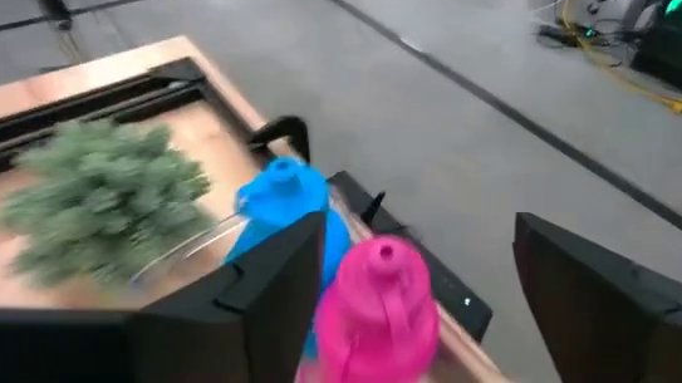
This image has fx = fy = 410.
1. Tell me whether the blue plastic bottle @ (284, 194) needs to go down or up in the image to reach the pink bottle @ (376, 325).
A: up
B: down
B
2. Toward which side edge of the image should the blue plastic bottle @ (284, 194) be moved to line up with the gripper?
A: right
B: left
A
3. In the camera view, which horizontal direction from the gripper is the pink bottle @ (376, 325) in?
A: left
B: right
A
